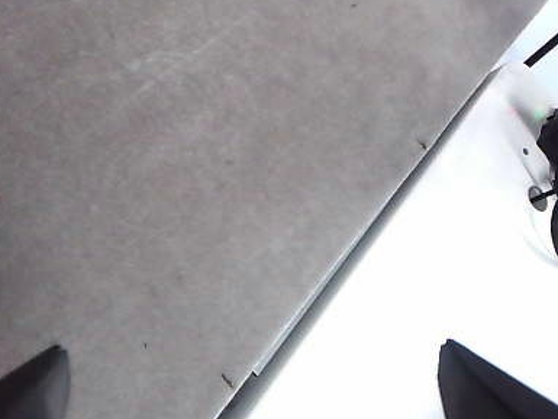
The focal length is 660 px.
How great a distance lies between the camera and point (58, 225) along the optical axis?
0.304m

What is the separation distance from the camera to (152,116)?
346mm

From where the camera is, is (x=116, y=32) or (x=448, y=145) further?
(x=448, y=145)

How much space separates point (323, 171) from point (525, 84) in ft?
0.772

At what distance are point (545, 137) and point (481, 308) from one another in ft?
0.542

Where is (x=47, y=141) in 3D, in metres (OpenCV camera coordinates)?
(-0.111, -0.033, 0.312)

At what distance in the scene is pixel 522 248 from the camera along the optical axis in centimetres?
47.7

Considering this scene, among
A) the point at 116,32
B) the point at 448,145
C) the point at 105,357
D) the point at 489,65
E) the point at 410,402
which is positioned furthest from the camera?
the point at 489,65

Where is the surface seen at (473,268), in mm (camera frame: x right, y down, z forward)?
(129, 39, 443)

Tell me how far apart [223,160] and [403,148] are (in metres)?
0.140

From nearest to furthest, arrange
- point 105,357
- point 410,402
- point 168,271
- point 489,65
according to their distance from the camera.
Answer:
point 105,357, point 168,271, point 410,402, point 489,65

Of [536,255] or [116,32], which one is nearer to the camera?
[116,32]

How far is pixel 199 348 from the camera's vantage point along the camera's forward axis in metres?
0.323

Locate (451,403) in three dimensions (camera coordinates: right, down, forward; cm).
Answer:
(2.9, 3.3, 11.4)

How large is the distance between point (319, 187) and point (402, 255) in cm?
7.0

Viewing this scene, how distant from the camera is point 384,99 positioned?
44.8 centimetres

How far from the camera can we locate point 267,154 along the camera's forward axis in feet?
1.247

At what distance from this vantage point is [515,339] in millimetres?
444

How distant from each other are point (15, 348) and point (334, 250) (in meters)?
0.184

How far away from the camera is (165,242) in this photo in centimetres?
33.0

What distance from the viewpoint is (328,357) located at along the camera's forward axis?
0.362 meters

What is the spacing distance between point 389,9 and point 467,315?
0.222 metres
